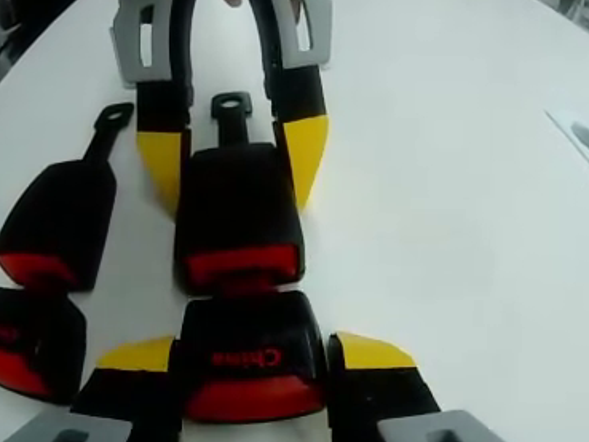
How much more distant than the spot at [248, 267] is the spot at [31, 169]? Roughly is fine. Just about 6cm.
Range to the spot at [463, 171]? Roughly is fine. Close to 20cm.
Check whether the spot at [51, 401] lies at a greater depth than the spot at [320, 228]. Write 1 for yes and 0 for no. 0
